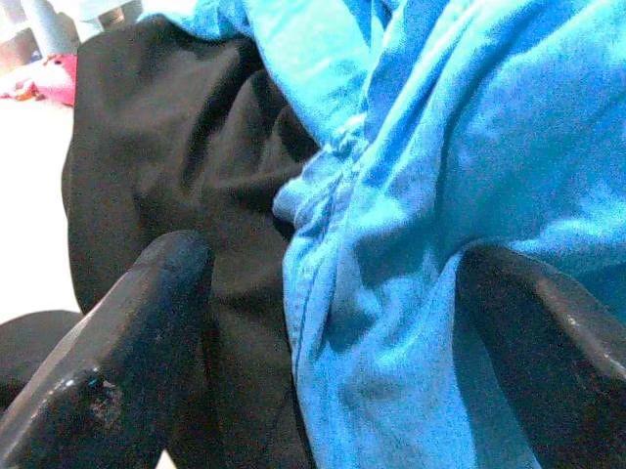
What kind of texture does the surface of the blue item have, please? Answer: Wrinkled, with soft folds
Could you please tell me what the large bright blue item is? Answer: A piece of fabric
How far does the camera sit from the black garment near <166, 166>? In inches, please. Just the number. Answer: 6.2
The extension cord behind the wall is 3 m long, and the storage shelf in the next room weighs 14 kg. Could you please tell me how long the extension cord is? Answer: The extension cord is 3 m long.
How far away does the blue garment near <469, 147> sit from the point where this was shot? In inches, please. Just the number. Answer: 3.4
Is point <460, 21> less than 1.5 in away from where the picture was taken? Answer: No
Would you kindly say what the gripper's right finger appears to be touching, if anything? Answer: The right finger appears to be touching the blue cloth.
